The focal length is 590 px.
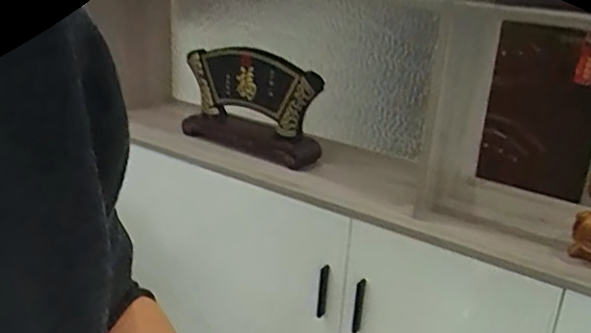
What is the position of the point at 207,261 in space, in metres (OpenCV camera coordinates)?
(-0.193, 0.207, 1.290)

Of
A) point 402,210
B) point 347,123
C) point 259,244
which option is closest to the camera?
point 402,210

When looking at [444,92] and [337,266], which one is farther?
[337,266]

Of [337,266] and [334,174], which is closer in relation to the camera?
[337,266]

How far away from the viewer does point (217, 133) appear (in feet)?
4.226

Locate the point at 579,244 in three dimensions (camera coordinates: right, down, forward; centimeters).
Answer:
(43.0, 11.9, 89.0)

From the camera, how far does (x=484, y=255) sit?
3.053 ft

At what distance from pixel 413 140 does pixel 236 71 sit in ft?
1.334

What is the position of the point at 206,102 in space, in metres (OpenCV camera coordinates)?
(-0.199, -0.143, 1.317)

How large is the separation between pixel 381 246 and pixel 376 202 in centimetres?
9.0

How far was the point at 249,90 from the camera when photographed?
1.250 metres

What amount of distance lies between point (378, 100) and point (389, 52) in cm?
11.2

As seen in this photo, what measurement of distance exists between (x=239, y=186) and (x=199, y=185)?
4.29 inches

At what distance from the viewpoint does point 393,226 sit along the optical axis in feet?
3.340

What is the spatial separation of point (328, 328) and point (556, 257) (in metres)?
0.443

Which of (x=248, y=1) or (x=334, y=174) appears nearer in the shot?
(x=334, y=174)

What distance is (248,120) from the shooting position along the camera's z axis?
1258 millimetres

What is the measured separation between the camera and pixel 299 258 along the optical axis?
3.768ft

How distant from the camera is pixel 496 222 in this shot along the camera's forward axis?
1.046 meters

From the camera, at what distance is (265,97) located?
122.3 centimetres

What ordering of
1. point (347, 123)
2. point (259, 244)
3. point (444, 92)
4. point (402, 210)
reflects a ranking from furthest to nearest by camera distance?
point (347, 123), point (259, 244), point (402, 210), point (444, 92)

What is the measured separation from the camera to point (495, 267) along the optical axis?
0.925 m

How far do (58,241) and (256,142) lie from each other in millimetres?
1004
